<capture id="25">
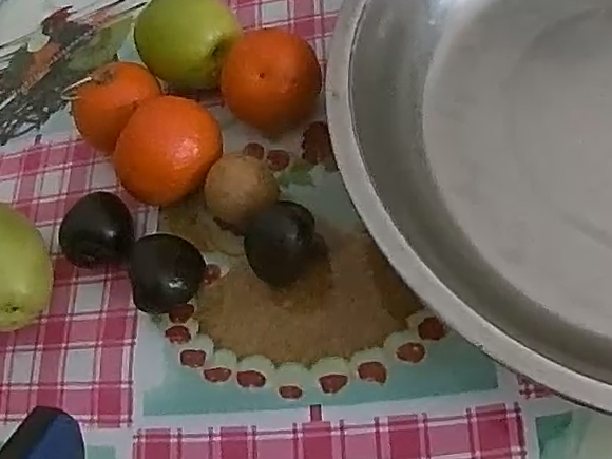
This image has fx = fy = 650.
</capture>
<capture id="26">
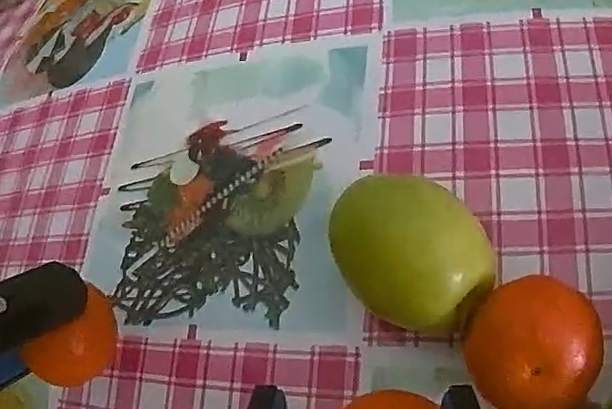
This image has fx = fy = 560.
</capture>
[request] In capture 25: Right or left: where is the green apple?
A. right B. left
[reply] B.
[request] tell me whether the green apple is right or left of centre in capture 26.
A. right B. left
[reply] A.
